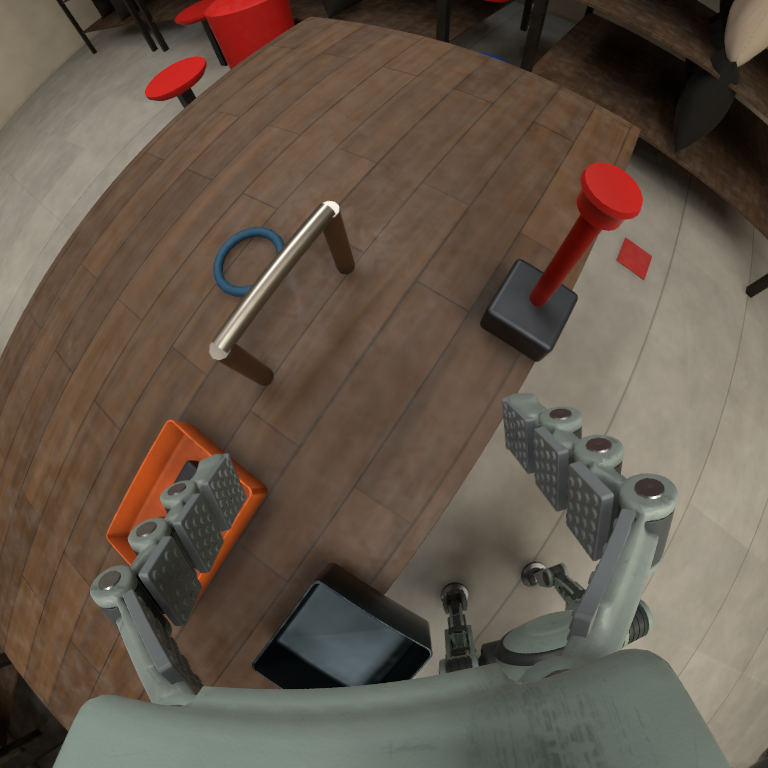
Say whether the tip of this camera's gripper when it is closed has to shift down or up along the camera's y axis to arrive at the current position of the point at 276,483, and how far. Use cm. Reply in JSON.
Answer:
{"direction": "down", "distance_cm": 10.6}

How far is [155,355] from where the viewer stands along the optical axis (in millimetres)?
549

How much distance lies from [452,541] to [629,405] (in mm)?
813

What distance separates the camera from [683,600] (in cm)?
105.1

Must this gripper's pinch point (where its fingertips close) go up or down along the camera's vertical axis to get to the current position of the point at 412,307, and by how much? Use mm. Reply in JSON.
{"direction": "up", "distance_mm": 135}

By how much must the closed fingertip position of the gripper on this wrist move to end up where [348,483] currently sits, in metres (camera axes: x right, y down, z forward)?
(-0.040, 0.102, 0.344)

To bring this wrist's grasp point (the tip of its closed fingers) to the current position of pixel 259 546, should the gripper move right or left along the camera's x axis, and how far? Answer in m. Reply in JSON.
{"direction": "left", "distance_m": 0.164}

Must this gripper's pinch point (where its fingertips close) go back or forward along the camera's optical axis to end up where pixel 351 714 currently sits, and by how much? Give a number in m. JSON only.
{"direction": "back", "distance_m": 0.113}

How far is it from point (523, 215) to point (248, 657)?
0.801 m

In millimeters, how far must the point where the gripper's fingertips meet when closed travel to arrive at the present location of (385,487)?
356

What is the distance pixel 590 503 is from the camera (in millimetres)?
83

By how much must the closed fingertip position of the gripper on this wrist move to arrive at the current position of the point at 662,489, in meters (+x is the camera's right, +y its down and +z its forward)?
(0.070, -0.004, -0.077)

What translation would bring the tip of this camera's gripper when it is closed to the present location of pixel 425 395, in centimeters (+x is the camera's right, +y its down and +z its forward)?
(6.1, -1.3, 36.1)

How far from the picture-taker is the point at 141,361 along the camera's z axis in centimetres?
55.0

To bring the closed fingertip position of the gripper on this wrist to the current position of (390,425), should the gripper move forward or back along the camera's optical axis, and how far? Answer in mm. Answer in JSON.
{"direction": "forward", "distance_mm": 356}

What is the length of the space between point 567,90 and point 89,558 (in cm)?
133.7

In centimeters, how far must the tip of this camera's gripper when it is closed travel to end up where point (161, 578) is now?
8.7

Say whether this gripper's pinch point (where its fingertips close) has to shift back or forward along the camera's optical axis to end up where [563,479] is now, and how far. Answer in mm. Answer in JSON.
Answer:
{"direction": "back", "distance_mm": 44}

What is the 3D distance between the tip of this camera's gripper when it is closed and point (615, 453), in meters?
0.090

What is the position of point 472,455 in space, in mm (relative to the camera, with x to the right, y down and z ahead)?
(115, 93, 488)
